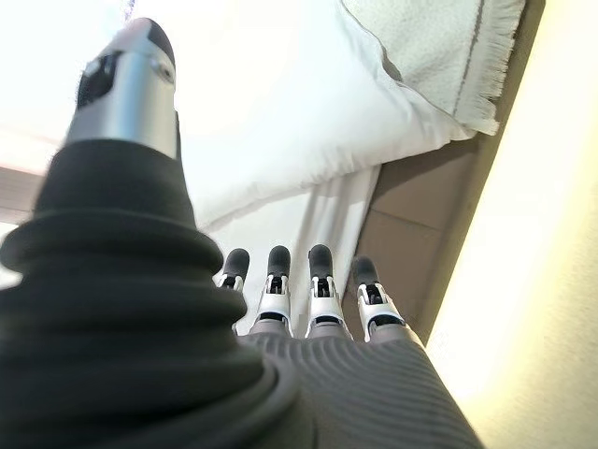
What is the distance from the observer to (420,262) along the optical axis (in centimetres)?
55.2

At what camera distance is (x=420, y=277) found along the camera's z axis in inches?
21.45

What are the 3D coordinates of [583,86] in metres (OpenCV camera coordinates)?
(0.591, -0.234, 0.583)

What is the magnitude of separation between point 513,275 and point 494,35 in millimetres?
449

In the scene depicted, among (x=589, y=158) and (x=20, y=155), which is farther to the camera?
(x=20, y=155)

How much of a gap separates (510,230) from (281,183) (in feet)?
1.59

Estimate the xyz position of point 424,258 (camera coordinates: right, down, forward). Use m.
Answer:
(0.267, 0.097, 0.548)

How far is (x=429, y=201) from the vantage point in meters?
0.57

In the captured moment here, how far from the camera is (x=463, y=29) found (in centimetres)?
51.9

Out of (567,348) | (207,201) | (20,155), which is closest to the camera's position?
(567,348)

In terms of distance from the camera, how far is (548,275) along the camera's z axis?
21.80 inches

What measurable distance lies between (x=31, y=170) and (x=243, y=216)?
290.5 centimetres

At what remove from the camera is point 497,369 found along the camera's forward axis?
57.6 cm

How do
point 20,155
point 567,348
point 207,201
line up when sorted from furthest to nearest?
point 20,155, point 207,201, point 567,348

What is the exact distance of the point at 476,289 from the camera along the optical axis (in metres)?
0.61

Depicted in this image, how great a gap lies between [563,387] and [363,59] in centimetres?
64.9

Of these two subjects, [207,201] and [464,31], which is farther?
[207,201]

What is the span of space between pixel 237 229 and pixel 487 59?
678 millimetres

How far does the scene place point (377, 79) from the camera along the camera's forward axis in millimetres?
503

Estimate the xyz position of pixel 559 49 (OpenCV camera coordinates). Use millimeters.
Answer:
(522, -295, 560)

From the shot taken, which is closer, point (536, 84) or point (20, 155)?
point (536, 84)

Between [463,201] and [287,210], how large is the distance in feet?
1.13

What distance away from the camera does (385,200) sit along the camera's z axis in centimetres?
64.1
